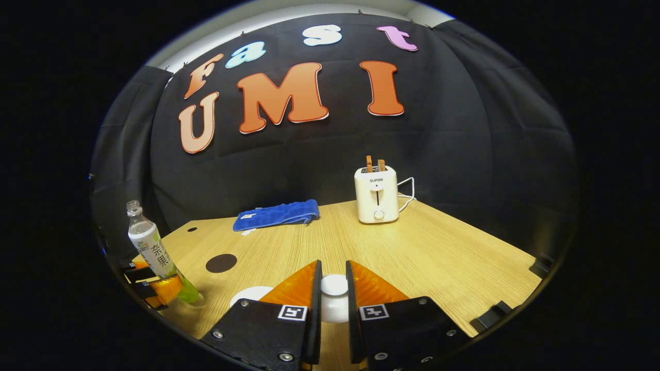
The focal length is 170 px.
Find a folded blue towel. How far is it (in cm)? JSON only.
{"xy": [276, 214], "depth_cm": 66.5}
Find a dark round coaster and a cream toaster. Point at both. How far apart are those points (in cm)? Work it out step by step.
Dark round coaster: at (221, 263), depth ≈ 34.2 cm
Cream toaster: at (376, 201), depth ≈ 47.4 cm
Gap across the image ≈ 47.7 cm
Depth gap = 47.4 − 34.2 = 13.2 cm
Straight-line distance = √(gap across the image² + depth gap²) = √(47.7² + 13.2²) = 49.5 cm
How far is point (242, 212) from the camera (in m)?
0.746
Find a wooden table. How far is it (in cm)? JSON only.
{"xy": [443, 257], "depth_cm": 24.9}
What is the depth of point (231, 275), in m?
0.290
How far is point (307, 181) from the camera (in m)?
0.734
